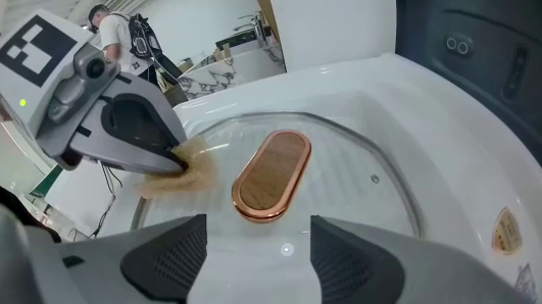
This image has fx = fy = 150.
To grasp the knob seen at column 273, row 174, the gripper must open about 35 mm.
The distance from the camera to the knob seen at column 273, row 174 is 96 mm.
